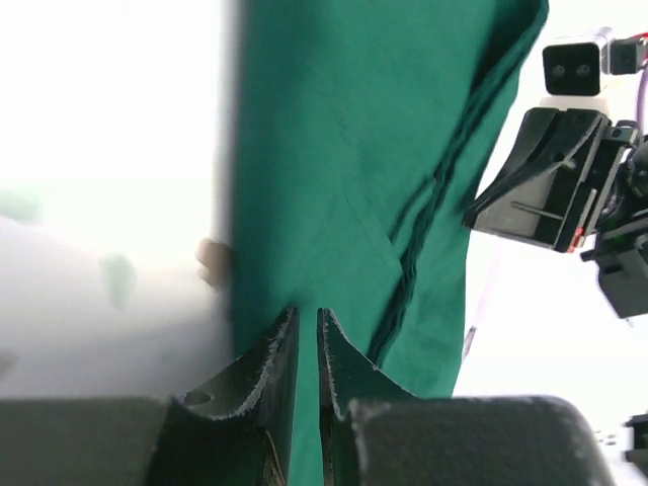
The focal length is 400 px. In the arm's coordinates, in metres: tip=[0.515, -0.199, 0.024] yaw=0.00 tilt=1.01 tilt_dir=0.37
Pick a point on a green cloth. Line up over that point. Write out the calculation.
Green cloth: pixel (377, 101)
Spot straight below the gripper: (295, 305)
Offset right in the image ≈ 0.061 m
Offset up in the image ≈ 0.066 m
Image right, in the arm's axes = (cos(yaw), sin(yaw)) = (cos(0.00), sin(0.00)) = (1.000, 0.000)
Image up, in the arm's axes = (-sin(yaw), cos(yaw)) = (0.000, 1.000)
Move = offset right * image right + offset up * image up = 0.061 * (1.000, 0.000) + 0.066 * (0.000, 1.000) = (0.061, 0.066) m
Target = tip + move = (0.515, -0.199) + (0.061, 0.066) = (0.576, -0.133) m
Distance to move = sqrt(0.061^2 + 0.066^2) = 0.090 m
Already lined up (within 0.02 m)? 0.090 >= 0.02, so no
